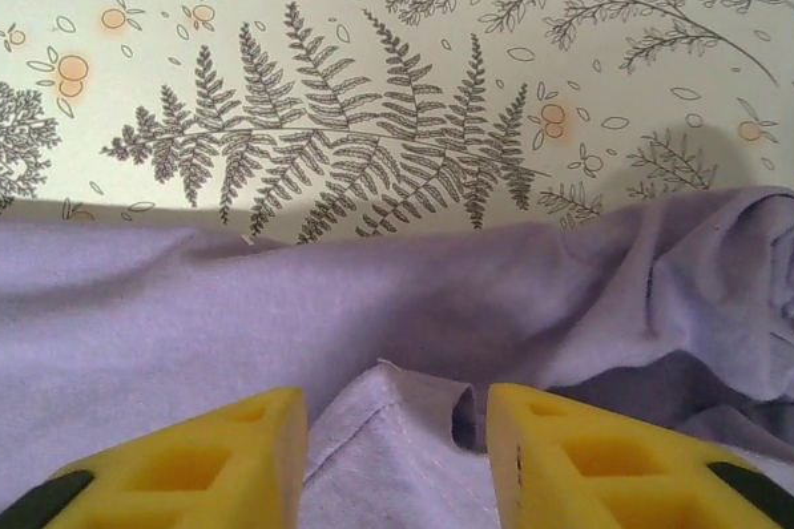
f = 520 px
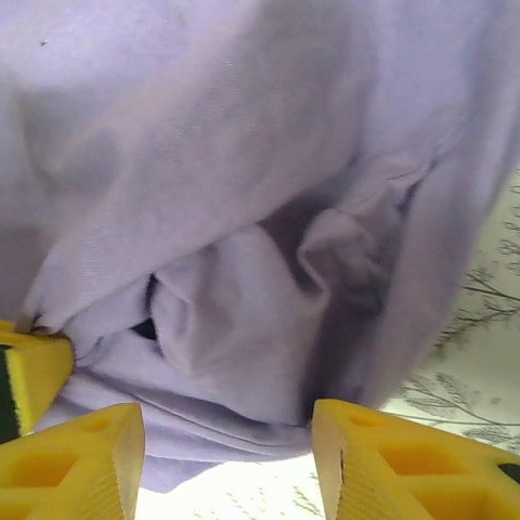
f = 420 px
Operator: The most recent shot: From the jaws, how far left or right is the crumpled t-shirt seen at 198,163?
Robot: 9 millimetres left
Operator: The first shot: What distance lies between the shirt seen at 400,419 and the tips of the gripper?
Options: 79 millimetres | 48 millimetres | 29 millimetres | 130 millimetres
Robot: 48 millimetres
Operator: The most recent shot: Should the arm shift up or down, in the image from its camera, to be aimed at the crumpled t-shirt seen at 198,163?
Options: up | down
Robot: up
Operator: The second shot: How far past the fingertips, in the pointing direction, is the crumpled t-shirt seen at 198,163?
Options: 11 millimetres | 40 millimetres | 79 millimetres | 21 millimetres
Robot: 79 millimetres
